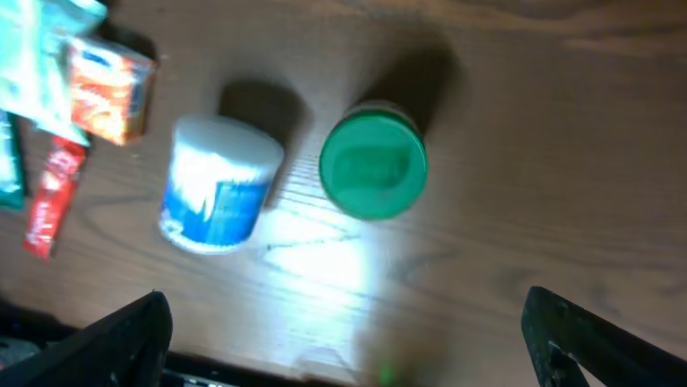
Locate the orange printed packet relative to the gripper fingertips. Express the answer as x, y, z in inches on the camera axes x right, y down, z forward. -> -7.0, -5.1, 6.8
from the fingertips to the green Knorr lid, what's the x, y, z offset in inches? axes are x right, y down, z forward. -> 0.8, -2.2, 4.4
